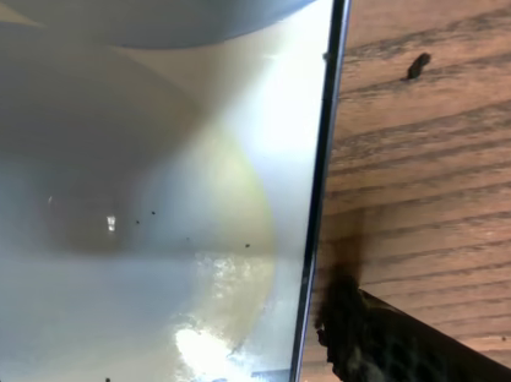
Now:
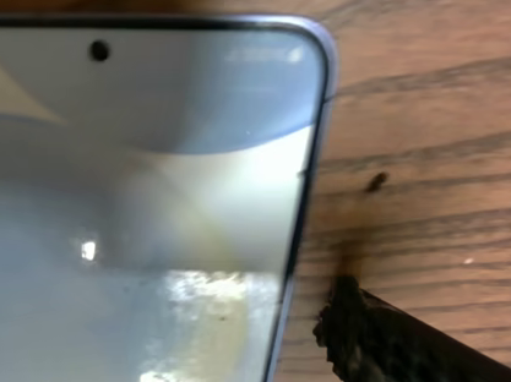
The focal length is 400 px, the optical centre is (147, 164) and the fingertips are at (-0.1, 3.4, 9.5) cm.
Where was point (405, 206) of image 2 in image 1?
[454, 93]
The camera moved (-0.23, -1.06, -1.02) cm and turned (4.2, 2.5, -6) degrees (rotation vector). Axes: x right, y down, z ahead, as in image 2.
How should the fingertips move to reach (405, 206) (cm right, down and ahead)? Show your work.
In image 1: (454, 93)
Lens distortion: small
With the camera's turn undone = (454, 93) rotated by (-4.2, -2.5, 6) degrees = (429, 155)
Shift in y = 155 - 206 = -51 px
Pixels from centre = 155 - 164 = -9 px
Depth = (focal length * move down - pixels from centre * move ahead) / shift = (400 * (-1.06) - (-9) * (-1.02)) / (-51) = (-424 - 9.18) / (-51) = -433.18 / (-51) = 8.5 cm
Right of the camera = (x - centre x) * depth / focal length = (405 - 147) * 8.5 / 400 = 5.5 cm
Down from the camera = (y - centre y) * depth / focal length = (206 - 164) * 8.5 / 400 = 0.9 cm
From the fingertips = (right, down, depth) - fingertips = (5.5, 0.9, 8.5) - (-0.1, 3.4, 9.5) = (5.6, -2.5, -1.0) cm
Between the fingers? no
